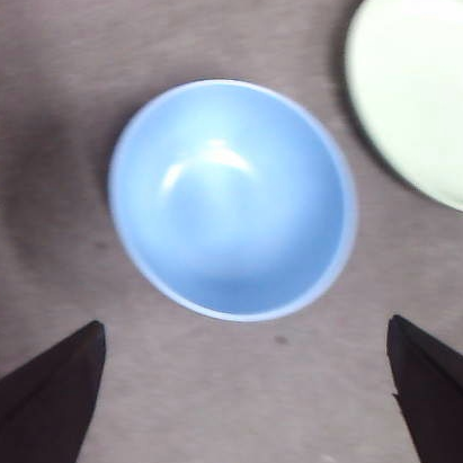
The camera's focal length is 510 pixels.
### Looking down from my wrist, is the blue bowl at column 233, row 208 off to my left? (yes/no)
yes

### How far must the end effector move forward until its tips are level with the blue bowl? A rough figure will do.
20 centimetres

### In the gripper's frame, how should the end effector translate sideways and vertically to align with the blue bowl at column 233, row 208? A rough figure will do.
left: 1 centimetre and down: 4 centimetres

